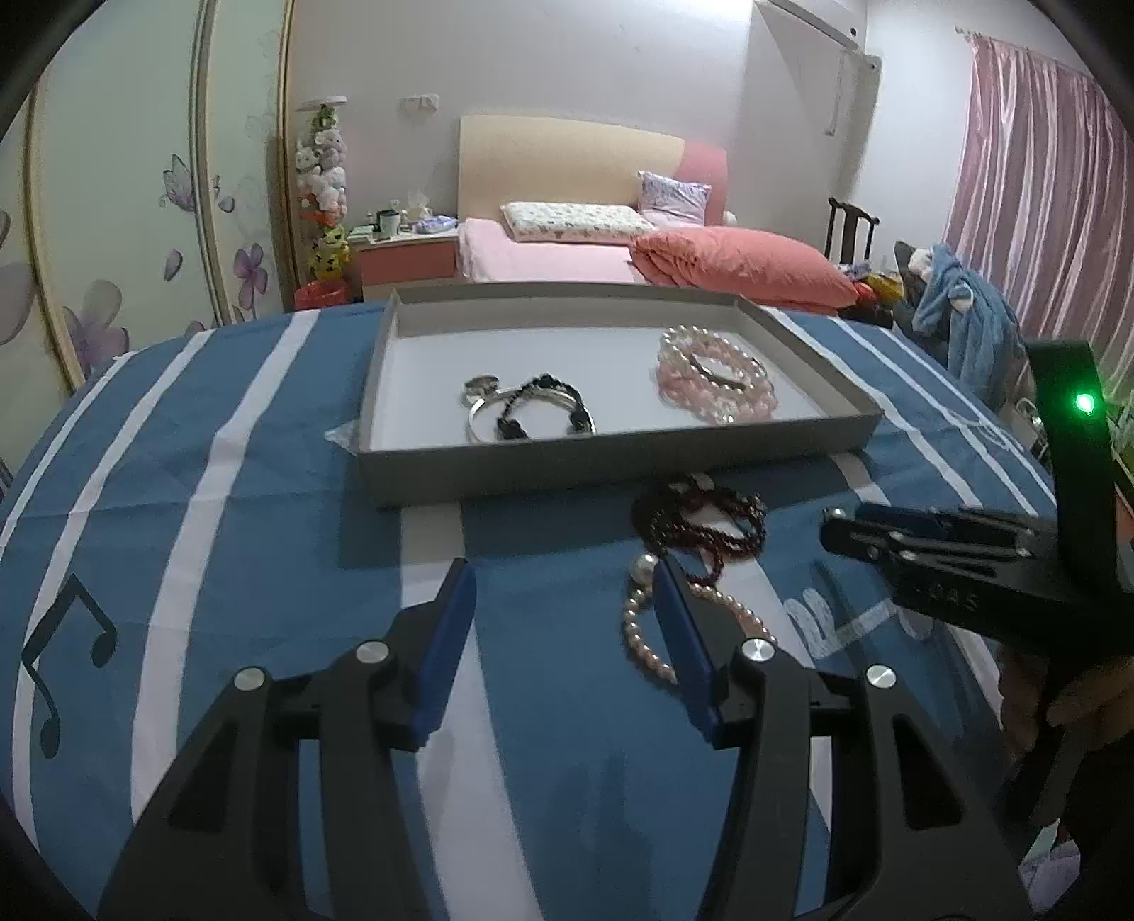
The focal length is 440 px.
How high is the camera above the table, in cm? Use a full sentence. The camera is 15.2 centimetres above the table.
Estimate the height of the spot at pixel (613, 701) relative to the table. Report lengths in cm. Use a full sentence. Relative to the table, the height of the spot at pixel (613, 701) is 0.0 centimetres.
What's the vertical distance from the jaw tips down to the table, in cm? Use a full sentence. To bring its tips level with the table, the hand must descend 3.9 centimetres.
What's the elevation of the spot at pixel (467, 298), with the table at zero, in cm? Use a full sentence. Measured up from the table, the spot at pixel (467, 298) is at 2.0 centimetres.
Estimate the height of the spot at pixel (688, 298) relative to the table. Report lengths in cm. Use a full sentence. The spot at pixel (688, 298) is 2.1 centimetres above the table.
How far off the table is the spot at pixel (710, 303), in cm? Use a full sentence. Measured up from the table, the spot at pixel (710, 303) is at 1.9 centimetres.
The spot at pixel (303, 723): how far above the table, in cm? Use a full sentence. The spot at pixel (303, 723) is 7.0 centimetres above the table.
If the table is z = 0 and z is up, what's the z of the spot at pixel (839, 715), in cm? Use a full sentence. Relative to the table, the height of the spot at pixel (839, 715) is 8.1 centimetres.
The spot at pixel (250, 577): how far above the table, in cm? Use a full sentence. Relative to the table, the height of the spot at pixel (250, 577) is 0.0 centimetres.
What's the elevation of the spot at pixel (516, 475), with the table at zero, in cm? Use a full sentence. Relative to the table, the height of the spot at pixel (516, 475) is 1.5 centimetres.
